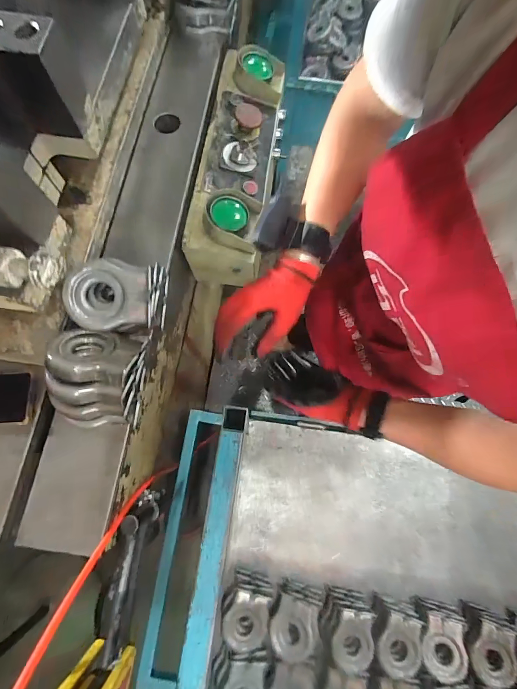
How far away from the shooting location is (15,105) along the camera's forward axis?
424 millimetres

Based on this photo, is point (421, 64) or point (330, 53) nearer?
point (421, 64)

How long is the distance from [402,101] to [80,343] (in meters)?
0.469

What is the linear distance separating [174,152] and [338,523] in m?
0.931

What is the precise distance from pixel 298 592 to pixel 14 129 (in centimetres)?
101.6

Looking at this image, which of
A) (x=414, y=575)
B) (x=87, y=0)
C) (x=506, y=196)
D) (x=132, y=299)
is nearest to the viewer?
(x=506, y=196)

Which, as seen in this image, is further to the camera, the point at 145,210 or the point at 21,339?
the point at 145,210

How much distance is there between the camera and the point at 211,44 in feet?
2.271

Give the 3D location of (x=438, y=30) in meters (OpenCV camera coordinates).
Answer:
(0.117, -0.205, 0.212)

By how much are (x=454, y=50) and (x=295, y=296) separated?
0.238 meters

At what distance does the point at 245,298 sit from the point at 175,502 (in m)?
0.685

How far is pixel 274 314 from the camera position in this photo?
1.271 ft

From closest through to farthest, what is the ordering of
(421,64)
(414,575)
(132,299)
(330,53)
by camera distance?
(421,64) → (132,299) → (414,575) → (330,53)

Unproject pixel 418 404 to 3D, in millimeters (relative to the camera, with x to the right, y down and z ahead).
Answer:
(206, 77, 416)

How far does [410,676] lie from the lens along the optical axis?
2.248ft

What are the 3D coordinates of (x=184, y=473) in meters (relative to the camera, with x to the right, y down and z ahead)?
(-0.198, 0.344, 0.864)

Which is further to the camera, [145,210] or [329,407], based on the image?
[145,210]

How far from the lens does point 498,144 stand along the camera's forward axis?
0.182m

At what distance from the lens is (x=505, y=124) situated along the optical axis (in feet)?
0.578

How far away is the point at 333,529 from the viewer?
0.829 m

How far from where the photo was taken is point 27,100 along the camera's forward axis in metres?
0.415

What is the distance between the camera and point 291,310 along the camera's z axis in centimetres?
38.7

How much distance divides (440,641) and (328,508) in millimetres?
334
